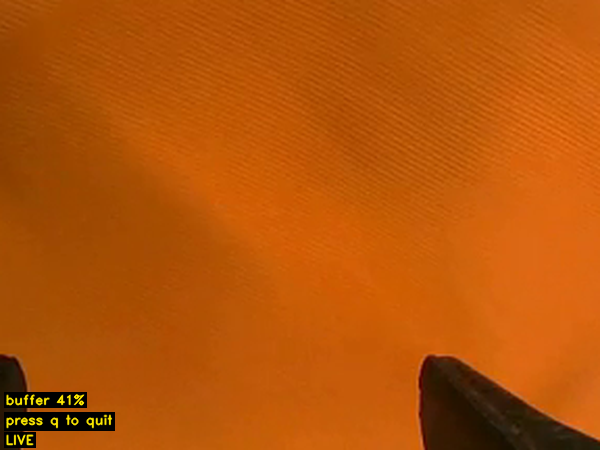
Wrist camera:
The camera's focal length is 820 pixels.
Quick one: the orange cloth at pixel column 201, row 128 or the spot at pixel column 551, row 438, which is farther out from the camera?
orange cloth at pixel column 201, row 128

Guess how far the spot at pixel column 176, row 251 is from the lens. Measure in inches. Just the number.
7.8

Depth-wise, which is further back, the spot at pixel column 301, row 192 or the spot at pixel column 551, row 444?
spot at pixel column 301, row 192

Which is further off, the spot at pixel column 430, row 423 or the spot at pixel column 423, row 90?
spot at pixel column 423, row 90

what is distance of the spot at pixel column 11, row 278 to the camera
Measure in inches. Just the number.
7.5

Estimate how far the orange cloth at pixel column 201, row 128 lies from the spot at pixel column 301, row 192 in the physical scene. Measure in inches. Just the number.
1.1

